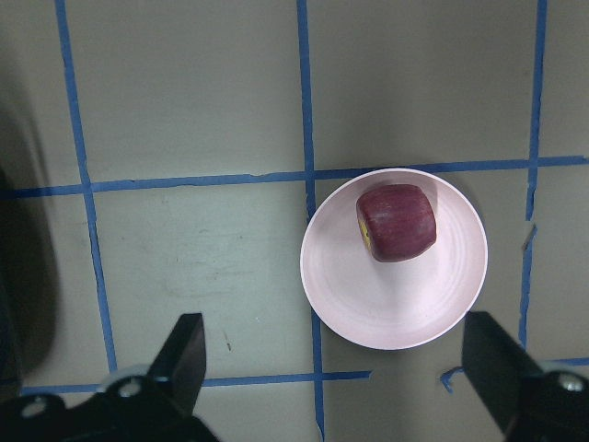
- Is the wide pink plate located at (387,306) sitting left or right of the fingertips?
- right
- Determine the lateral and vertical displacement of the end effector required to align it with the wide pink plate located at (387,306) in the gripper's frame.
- right by 7.8 cm, down by 12.3 cm
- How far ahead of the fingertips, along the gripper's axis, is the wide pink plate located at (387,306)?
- 30.5 cm
